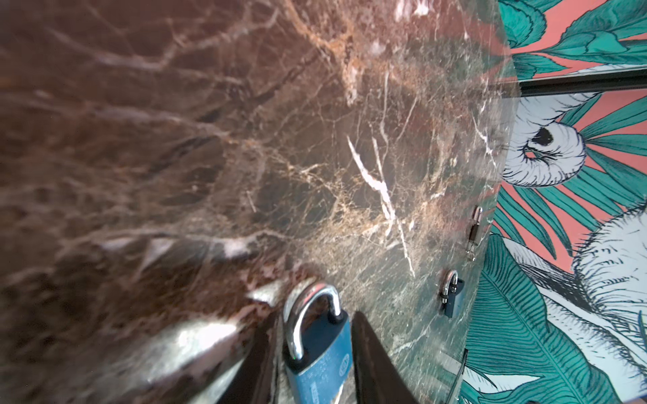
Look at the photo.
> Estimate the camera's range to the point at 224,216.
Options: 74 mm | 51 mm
74 mm
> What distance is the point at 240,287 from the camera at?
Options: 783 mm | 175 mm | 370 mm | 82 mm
82 mm
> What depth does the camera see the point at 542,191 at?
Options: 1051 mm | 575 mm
575 mm
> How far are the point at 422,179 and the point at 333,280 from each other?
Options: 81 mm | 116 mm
116 mm
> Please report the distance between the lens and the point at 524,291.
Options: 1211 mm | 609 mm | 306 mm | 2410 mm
609 mm
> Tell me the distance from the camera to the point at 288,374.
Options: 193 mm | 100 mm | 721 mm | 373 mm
100 mm
